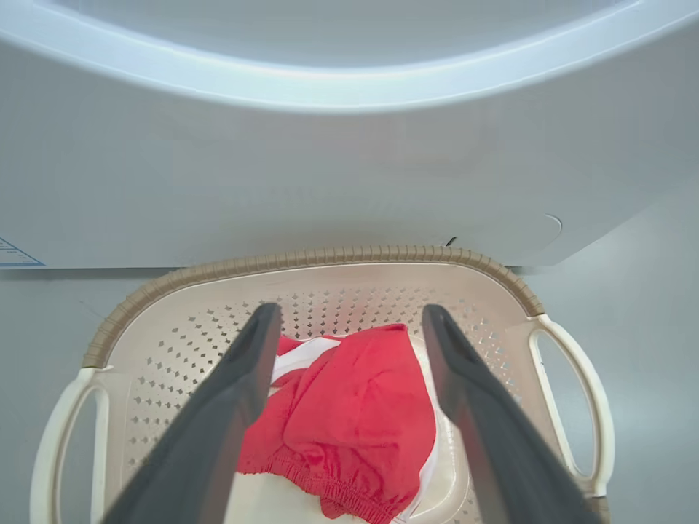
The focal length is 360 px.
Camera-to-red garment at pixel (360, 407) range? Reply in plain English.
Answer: 222 millimetres.
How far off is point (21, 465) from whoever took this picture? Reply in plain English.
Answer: Somewhere near 270 millimetres.
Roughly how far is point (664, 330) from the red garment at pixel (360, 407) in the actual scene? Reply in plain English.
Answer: Looks like 406 millimetres.
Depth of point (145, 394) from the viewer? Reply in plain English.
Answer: Depth: 239 millimetres.
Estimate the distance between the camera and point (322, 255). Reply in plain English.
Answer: Roughly 223 millimetres.
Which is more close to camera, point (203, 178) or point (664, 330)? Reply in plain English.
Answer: Going with point (203, 178).
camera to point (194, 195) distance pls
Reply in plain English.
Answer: 217 millimetres, roughly.
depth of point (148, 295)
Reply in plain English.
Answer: The depth is 200 millimetres.
